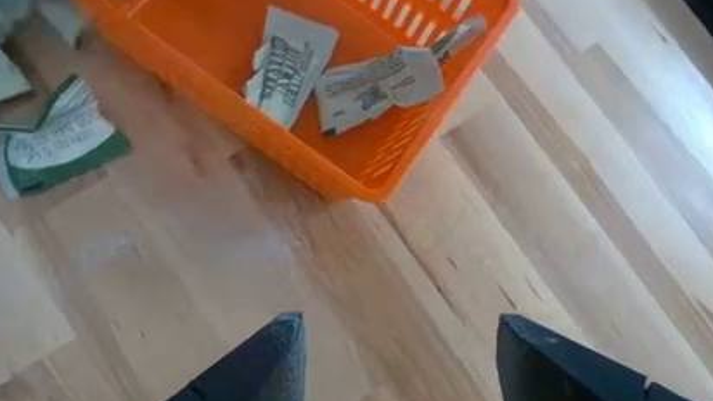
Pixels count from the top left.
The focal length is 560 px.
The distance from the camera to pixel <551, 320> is 0.255 metres.
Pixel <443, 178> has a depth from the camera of 0.265 metres.
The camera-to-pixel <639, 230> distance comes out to 0.280 metres.
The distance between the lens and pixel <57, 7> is 0.248 metres.
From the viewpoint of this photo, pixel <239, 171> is 0.244 metres away.
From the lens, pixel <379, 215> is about 0.252 metres away.
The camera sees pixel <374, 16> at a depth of 0.273 metres.
